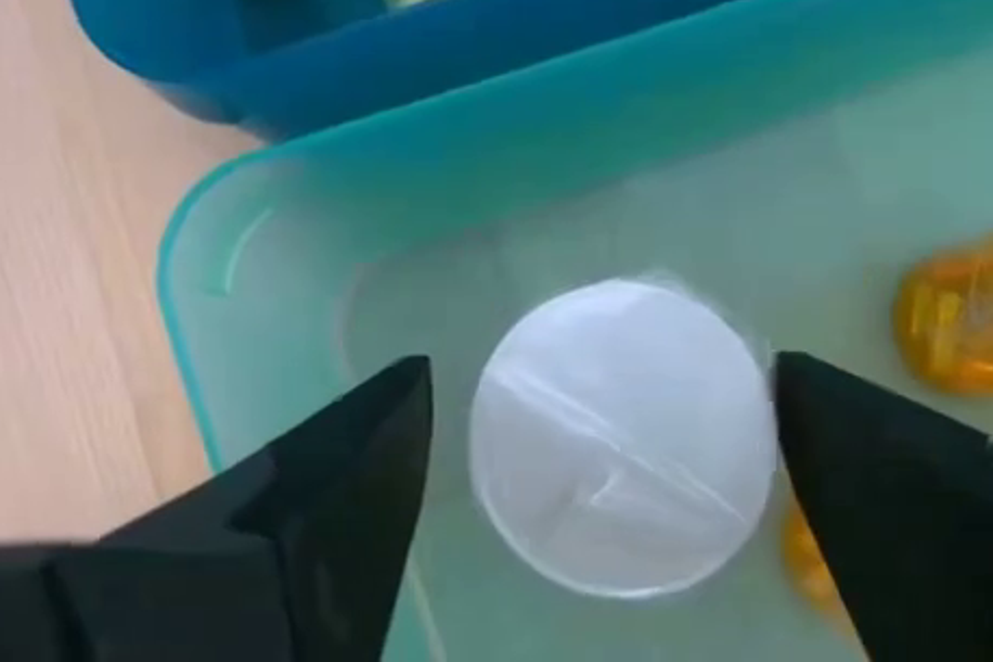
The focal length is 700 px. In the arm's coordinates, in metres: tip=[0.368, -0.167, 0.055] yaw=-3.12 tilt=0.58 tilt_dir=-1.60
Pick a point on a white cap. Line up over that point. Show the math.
White cap: at (621, 433)
Spot straight below the gripper: (615, 385)
Offset right in the picture ≈ 0.000 m
Offset up in the picture ≈ -0.007 m
Picture right, in the arm's axes = (cos(yaw), sin(yaw)) = (cos(-3.12), sin(-3.12)) = (-1.000, -0.022)
Picture up, in the arm's axes = (-sin(yaw), cos(yaw)) = (0.022, -1.000)
Move = offset right × picture right + offset up × picture up = 0.000 × (-1.000, -0.022) + (-0.007) × (0.022, -1.000) = (0.000, 0.007) m
Goal = tip + move = (0.368, -0.167) + (0.000, 0.007) = (0.368, -0.160) m
Length of the move = √(0.000² + 0.007²) = 0.007 m
Lined up before moving (within 0.02 m)? 0.007 < 0.02, so yes
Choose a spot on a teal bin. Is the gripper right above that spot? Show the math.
Teal bin: at (807, 133)
Spot straight below the gripper: (615, 385)
Offset right in the picture ≈ 0.059 m
Offset up in the picture ≈ 0.069 m
Picture right, in the arm's axes = (cos(yaw), sin(yaw)) = (cos(-3.12), sin(-3.12)) = (-1.000, -0.022)
Picture up, in the arm's axes = (-sin(yaw), cos(yaw)) = (0.022, -1.000)
Move = offset right × picture right + offset up × picture up = 0.059 × (-1.000, -0.022) + 0.069 × (0.022, -1.000) = (-0.057, -0.070) m
Goal = tip + move = (0.368, -0.167) + (-0.057, -0.070) = (0.311, -0.237) m
Length of the move = √((-0.057)² + (-0.070)²) = 0.090 m
Lined up (within 0.02 m)? 0.090 ≥ 0.02, so no
